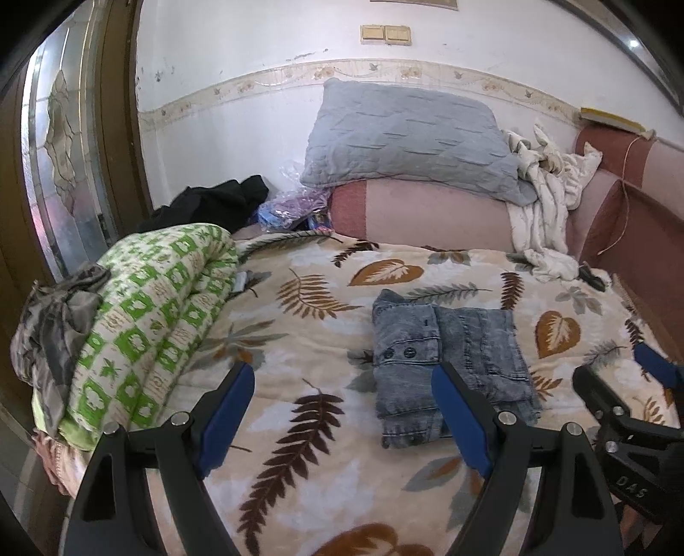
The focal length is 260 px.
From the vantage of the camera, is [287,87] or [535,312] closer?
[535,312]

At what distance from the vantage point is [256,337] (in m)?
0.406

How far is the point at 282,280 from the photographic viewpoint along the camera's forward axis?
544mm

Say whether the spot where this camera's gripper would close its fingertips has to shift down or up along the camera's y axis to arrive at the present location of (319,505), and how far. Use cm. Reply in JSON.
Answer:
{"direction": "down", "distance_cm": 17.5}

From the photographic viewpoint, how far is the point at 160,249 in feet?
1.128

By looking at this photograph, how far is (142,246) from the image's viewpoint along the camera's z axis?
0.364 m

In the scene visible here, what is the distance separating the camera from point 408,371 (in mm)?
267

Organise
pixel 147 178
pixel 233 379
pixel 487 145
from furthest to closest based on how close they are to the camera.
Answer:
pixel 147 178 → pixel 487 145 → pixel 233 379

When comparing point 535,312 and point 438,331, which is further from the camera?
point 535,312

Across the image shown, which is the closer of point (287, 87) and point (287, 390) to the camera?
point (287, 390)

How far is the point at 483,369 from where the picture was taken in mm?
275

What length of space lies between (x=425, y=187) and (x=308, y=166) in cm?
31.2

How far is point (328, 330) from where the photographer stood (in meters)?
0.425

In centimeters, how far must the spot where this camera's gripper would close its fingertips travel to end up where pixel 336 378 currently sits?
22.7

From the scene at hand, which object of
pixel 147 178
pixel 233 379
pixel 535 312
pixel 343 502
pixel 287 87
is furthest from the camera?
pixel 147 178

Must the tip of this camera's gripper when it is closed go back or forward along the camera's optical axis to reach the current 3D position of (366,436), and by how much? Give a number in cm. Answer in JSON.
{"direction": "forward", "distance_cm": 13.9}

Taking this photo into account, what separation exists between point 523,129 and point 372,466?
3.632 ft

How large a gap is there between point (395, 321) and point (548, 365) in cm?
29.0

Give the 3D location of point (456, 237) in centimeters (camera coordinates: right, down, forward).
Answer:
(31.0, -15.5, 64.6)

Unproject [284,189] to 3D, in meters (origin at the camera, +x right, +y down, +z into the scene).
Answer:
(-0.211, -0.396, 0.914)

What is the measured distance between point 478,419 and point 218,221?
72.3 cm

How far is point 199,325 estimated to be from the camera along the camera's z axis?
0.387 meters

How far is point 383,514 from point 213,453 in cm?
22.4

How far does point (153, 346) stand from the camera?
0.879 feet

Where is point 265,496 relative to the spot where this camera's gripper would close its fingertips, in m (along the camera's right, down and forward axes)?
(-0.077, 0.172, 0.073)

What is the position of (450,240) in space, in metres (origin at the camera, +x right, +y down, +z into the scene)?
(0.293, -0.147, 0.653)

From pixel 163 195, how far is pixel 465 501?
4.529 feet
